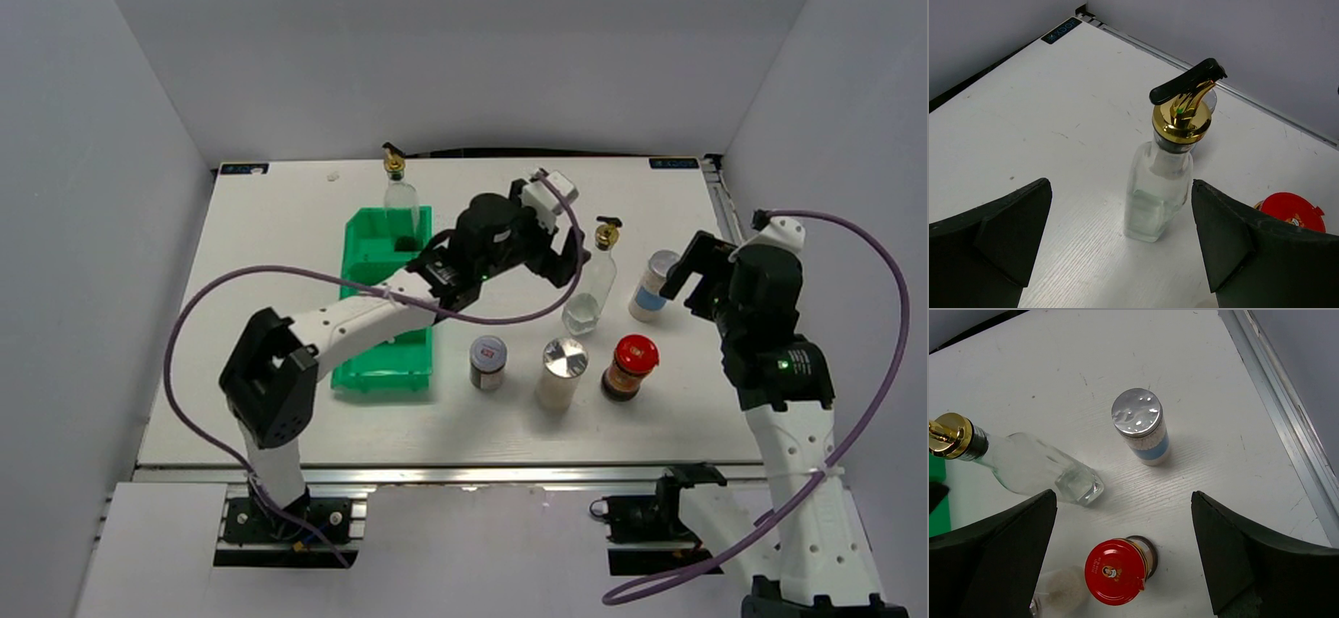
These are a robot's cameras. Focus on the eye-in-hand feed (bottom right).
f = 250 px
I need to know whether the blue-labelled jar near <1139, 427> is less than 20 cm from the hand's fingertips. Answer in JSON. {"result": true}
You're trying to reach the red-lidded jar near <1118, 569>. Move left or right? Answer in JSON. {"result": "left"}
